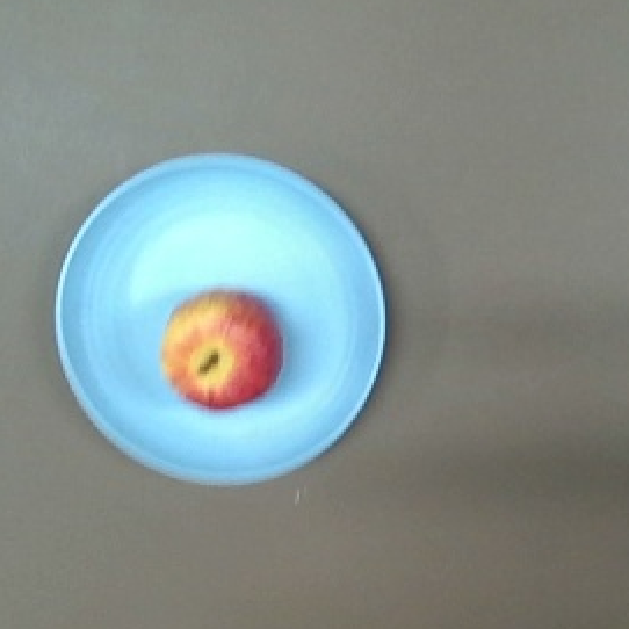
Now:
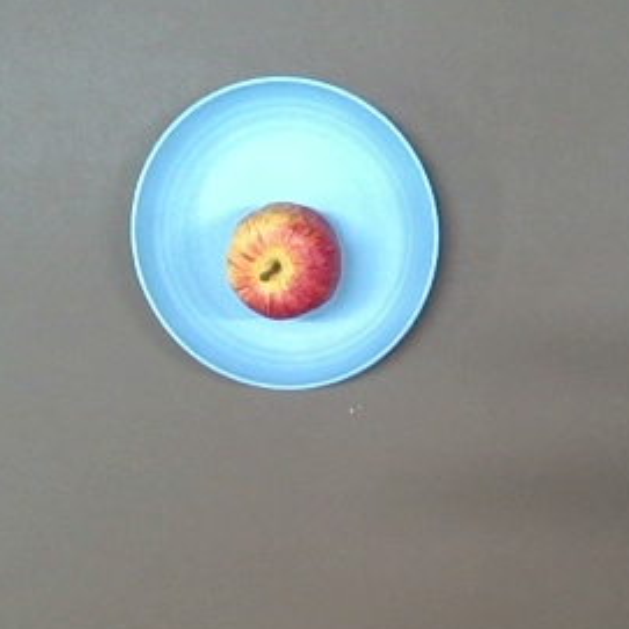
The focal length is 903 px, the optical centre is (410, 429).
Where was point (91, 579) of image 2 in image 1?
out of view
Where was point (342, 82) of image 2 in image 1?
[279, 157]
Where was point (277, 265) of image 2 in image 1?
[216, 357]
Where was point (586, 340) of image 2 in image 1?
[538, 416]
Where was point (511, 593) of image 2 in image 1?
out of view
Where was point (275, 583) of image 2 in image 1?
out of view
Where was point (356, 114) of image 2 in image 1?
[294, 193]
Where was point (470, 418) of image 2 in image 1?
[421, 500]
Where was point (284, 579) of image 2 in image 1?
out of view
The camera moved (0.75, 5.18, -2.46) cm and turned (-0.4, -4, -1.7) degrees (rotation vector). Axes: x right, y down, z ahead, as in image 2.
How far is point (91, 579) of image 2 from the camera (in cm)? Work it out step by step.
In image 1: out of view, so can't triangulate
Depth by eye ≈ 66.3 cm
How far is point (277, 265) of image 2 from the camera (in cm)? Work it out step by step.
In image 1: (216, 357)
Lens distortion: small
Without the rotation = (216, 357) rotated by (0.4, 4, 1.7) degrees = (283, 347)
Shift in y = 347 − 265 = 82 px
Pixels from centre = 347 − 429 = -82 px
Depth = (focal length × move down − pixels from centre × move ahead) ÷ shift = (903 × 5.18 − (-82) × (-2.46)) ÷ 82 = (4677.54 − 201.72) ÷ 82 = 4475.82 ÷ 82 = 54.6 cm
